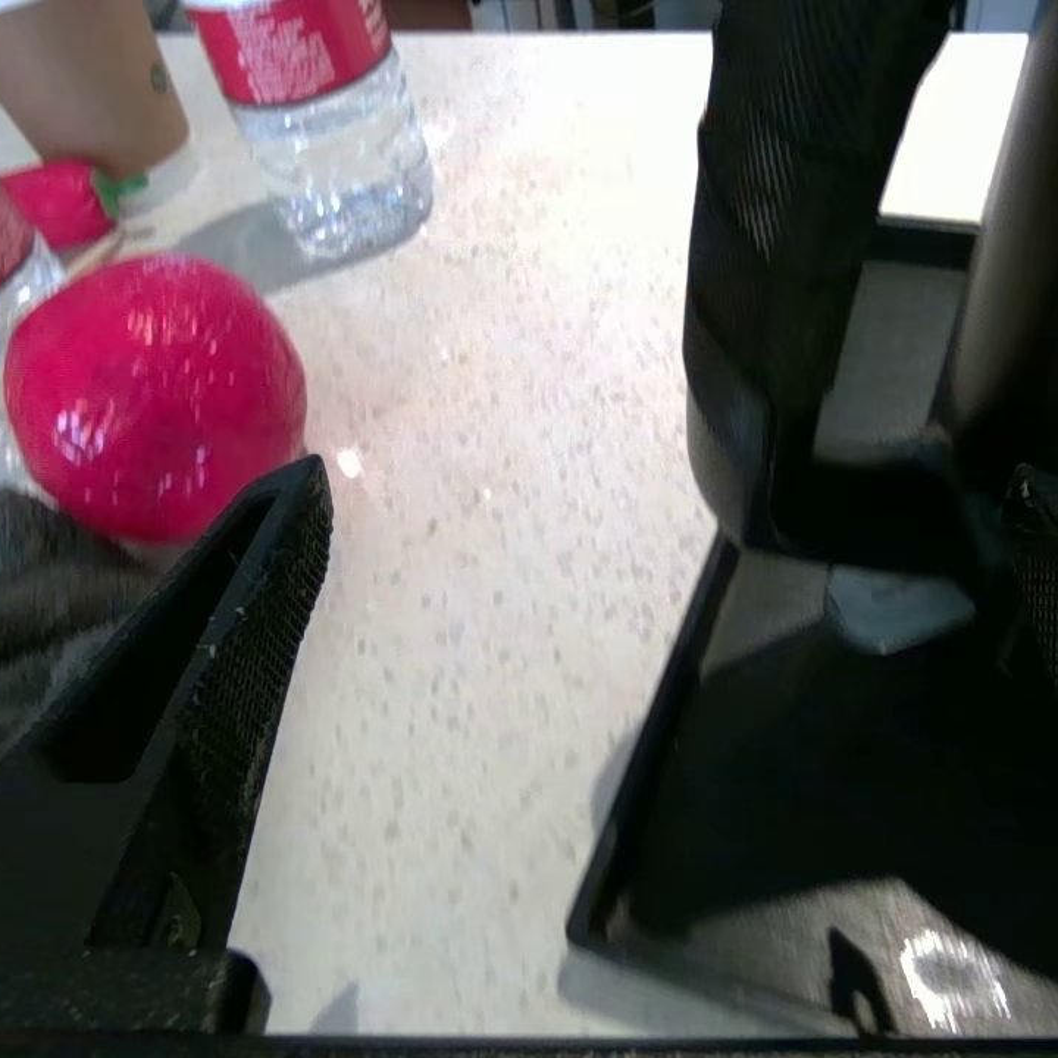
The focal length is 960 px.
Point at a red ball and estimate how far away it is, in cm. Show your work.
Location: (155, 391)
Endpoints: (36, 481), (267, 308)
Size in the image = sqrt((267 - 36)^2 + (481 - 308)^2) = 289 px
Actual size: about 7.6 cm
Depth = focal length * actual size / size in the image = 960 * 7.6 / 289 = 25.2 cm
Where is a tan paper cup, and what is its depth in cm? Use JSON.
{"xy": [63, 56], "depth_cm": 36.2}
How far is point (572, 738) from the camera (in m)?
0.234
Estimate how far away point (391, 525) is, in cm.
28.3
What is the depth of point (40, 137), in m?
0.391
